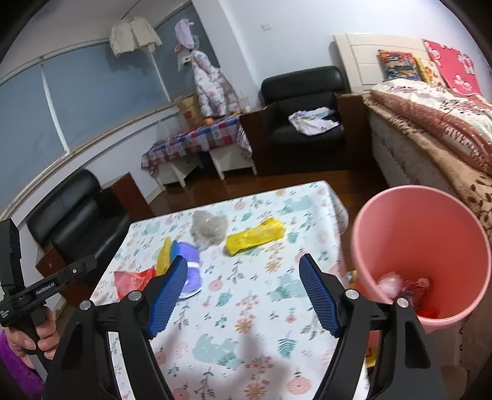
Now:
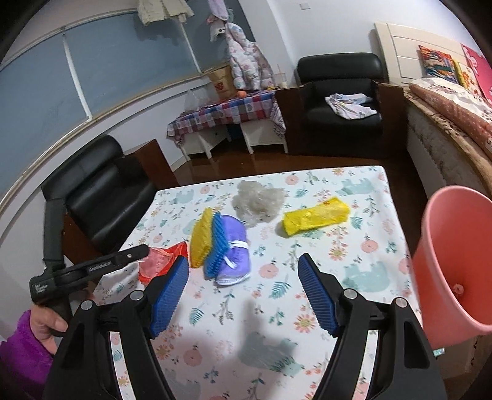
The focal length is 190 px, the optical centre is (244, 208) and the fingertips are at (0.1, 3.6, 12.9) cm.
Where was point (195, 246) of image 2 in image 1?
[159, 270]
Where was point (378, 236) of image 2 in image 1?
[312, 247]
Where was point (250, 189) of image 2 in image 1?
[201, 218]
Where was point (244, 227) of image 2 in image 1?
[198, 250]
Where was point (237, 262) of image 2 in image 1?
[189, 280]
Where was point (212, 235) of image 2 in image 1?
[170, 259]
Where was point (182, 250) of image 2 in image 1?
[152, 274]
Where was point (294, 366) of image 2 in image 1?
[235, 361]
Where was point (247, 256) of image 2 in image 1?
[198, 274]
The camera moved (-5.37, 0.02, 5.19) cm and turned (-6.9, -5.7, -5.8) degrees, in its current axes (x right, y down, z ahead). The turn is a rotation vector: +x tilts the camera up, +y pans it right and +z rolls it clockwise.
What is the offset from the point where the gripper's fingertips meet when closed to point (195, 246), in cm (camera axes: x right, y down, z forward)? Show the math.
In image 1: (159, 270)
Lens distortion: too large to triangulate
Depth ≈ 25.6 cm
Right of the camera ≈ -6.8 cm
Down from the camera ≈ 5.3 cm
Offset = (right, down, depth) − fingertips = (-6.8, 5.3, 25.6) − (0.1, 3.6, 12.9) = (-6.9, 1.7, 12.7) cm
Is that point where the fingertips would close? no
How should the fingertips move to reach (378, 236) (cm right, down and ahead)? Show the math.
In image 1: (312, 247)
Lens distortion: too large to triangulate
Depth ≈ 19.4 cm
Right of the camera ≈ 17.0 cm
Down from the camera ≈ 3.4 cm
Offset = (right, down, depth) − fingertips = (17.0, 3.4, 19.4) − (0.1, 3.6, 12.9) = (16.9, -0.2, 6.5) cm
Is that point where the fingertips would close? no
